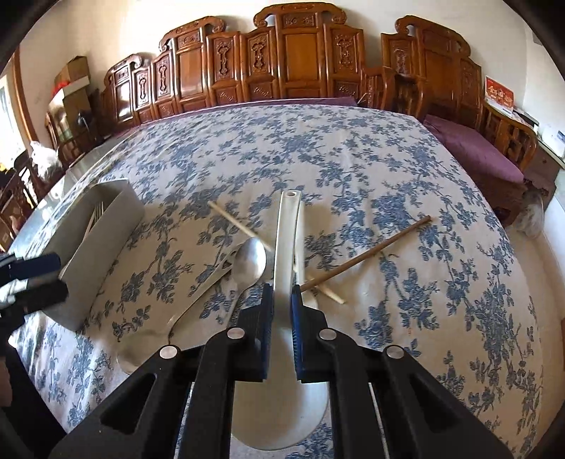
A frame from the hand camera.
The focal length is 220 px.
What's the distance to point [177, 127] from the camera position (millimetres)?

523 mm.

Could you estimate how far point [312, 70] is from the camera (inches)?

Maybe 36.0 in.

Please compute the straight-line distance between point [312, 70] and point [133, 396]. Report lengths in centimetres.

Just about 131.8 cm.

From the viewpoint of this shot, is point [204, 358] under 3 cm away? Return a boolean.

false

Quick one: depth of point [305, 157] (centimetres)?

Roughly 31.1 cm.

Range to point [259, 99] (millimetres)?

It's about 1067 mm away.

